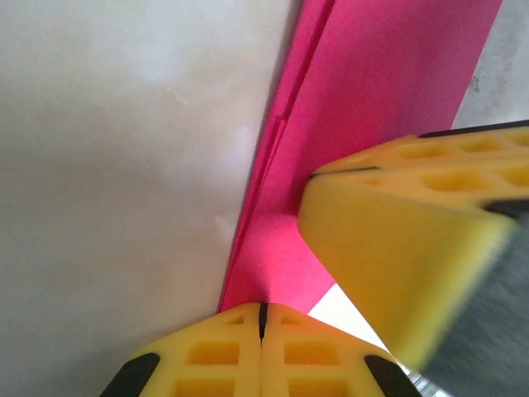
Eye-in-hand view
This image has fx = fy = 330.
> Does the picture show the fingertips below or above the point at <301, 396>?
above
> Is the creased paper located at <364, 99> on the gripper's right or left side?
right
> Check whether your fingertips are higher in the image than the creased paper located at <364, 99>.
no
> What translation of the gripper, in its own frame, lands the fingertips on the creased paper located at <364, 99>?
1.0 inches right; 2.3 inches up; 0.7 inches forward
